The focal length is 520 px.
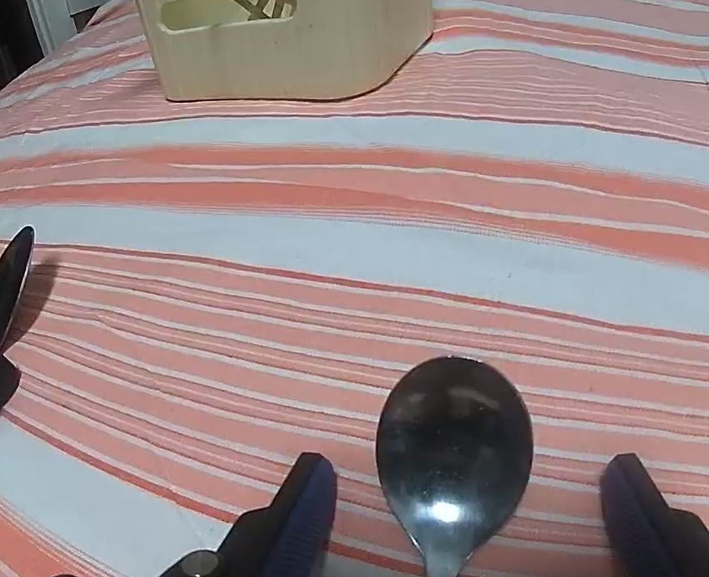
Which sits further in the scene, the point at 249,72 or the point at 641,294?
the point at 249,72

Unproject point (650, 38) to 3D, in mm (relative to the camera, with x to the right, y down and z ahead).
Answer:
(189, -176, 276)

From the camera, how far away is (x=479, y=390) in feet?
0.337

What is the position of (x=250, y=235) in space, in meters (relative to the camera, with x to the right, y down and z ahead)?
(-0.039, -0.020, 0.188)

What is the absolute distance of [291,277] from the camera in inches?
6.68

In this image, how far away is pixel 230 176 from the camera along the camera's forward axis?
0.220 m

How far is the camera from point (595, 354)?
0.129m

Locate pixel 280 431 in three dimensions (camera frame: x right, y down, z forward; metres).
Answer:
(-0.021, 0.037, 0.132)

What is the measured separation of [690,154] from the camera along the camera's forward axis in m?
0.180

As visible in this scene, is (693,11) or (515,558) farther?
(693,11)

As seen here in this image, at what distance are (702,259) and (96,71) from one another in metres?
0.478

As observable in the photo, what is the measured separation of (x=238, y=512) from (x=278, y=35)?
0.218 metres

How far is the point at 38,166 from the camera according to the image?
28.4 cm

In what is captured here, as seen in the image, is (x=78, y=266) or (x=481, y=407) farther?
(x=78, y=266)

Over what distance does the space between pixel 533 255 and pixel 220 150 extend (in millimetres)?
158

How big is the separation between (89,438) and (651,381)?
16.6 cm

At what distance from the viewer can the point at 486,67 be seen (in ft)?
0.842

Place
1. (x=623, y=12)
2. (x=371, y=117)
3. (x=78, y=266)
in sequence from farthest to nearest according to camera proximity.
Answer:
(x=623, y=12), (x=371, y=117), (x=78, y=266)

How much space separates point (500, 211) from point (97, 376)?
0.151 m

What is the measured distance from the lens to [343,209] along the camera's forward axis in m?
0.189

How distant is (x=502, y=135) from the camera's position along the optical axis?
0.207m

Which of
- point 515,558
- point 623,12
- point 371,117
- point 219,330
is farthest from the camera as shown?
point 623,12

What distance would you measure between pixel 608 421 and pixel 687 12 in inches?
15.94
